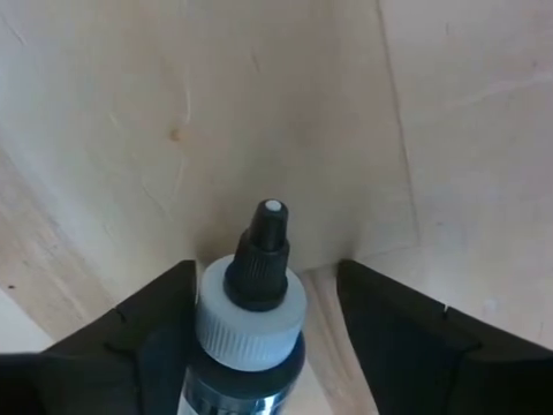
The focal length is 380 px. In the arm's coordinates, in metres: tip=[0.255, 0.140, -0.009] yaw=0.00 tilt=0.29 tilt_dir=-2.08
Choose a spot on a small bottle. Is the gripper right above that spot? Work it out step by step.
Small bottle: at (248, 356)
Going straight down, the gripper lands at: (269, 273)
Gap right in the image ≈ -0.003 m
Gap up in the image ≈ 0.004 m
Image right, in the arm's axes = (cos(yaw), sin(yaw)) = (cos(0.00), sin(0.00)) = (1.000, 0.000)
Image up, in the arm's axes = (-sin(yaw), cos(yaw)) = (0.000, 1.000)
Move = gap right × image right + gap up × image up = -0.003 × (1.000, 0.000) + 0.004 × (0.000, 1.000) = (-0.003, 0.004) m
Goal = tip + move = (0.255, 0.140) + (-0.003, 0.004) = (0.252, 0.144) m
Length of the move = √((-0.003)² + 0.004²) = 0.005 m
Lined up (within 0.02 m)? 0.005 < 0.02, so yes
